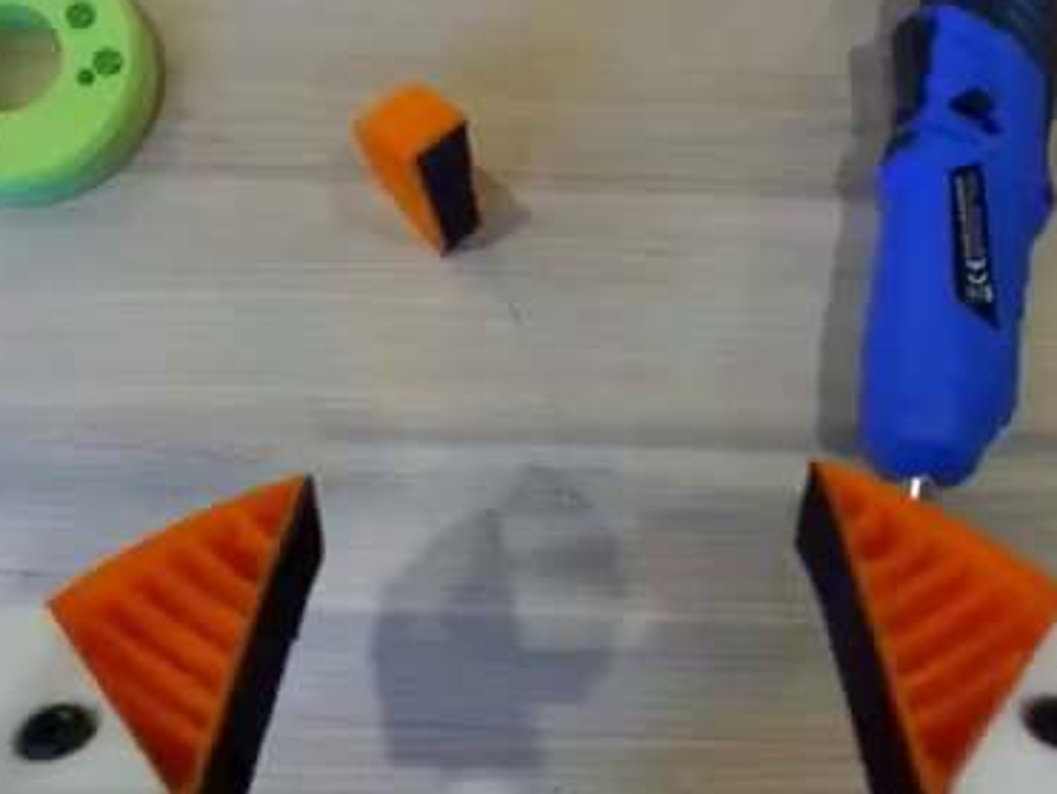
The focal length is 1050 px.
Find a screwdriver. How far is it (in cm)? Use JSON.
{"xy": [967, 198], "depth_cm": 32.0}
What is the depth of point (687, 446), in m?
0.35
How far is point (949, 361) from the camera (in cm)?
31.5
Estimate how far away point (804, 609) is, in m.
0.35
